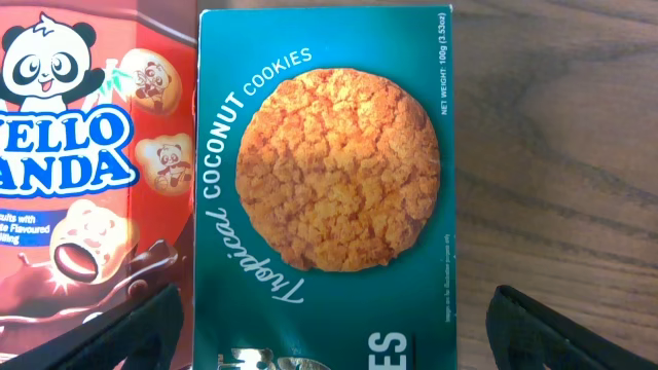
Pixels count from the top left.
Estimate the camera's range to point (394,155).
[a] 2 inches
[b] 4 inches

[b]

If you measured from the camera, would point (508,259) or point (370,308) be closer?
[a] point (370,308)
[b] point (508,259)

[a]

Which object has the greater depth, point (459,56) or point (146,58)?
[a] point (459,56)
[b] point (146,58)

[a]

